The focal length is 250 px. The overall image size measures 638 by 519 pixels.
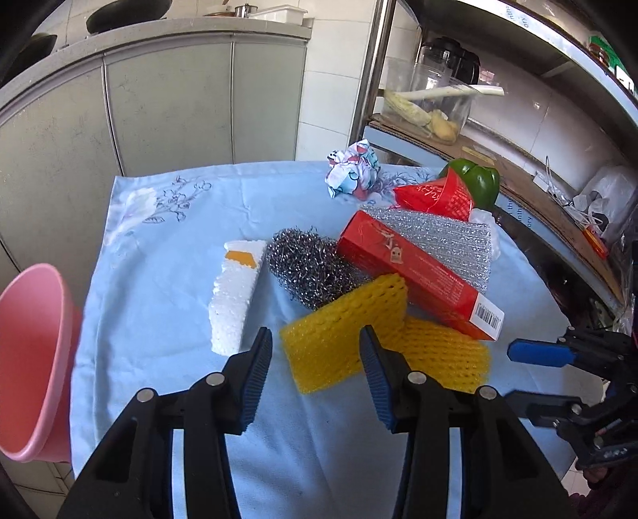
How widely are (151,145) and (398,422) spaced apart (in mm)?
731

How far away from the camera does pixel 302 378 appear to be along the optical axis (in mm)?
123

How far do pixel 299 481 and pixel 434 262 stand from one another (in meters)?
0.154

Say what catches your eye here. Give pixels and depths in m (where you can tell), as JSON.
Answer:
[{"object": "red carton", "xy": [415, 276], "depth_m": 0.140}, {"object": "light blue cloth", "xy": [168, 248], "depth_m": 0.190}, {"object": "clear container", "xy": [435, 100]}, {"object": "silver padded sheet", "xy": [443, 240], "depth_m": 0.183}, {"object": "pink bin", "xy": [36, 359]}, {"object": "white foam chunk", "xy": [235, 296], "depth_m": 0.152}]

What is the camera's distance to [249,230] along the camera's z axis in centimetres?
22.0

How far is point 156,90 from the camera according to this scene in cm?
38.9

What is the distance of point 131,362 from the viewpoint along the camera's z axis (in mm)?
123

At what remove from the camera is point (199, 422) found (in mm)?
54

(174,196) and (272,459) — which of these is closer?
(272,459)

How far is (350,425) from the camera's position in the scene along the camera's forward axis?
0.406ft

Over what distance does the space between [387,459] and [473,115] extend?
89.1cm

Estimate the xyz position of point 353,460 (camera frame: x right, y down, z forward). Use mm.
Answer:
(21, 109, 109)

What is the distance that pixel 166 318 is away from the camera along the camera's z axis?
0.496 feet

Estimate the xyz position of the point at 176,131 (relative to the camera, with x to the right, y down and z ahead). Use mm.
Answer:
(-392, -388, 524)

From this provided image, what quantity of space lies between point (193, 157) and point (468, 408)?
0.812 metres

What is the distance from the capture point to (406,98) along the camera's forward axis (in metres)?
0.434

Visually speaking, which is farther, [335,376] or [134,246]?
[134,246]

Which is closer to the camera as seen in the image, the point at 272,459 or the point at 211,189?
the point at 272,459
